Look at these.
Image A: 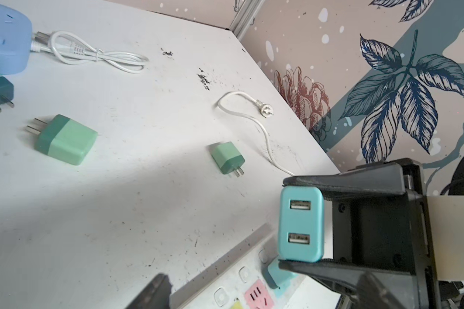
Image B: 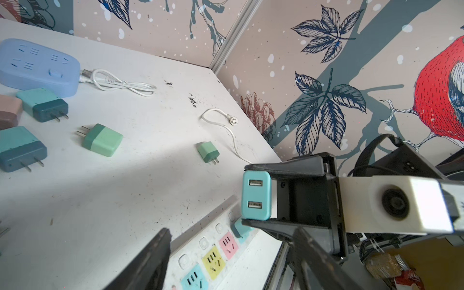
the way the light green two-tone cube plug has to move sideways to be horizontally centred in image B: right.
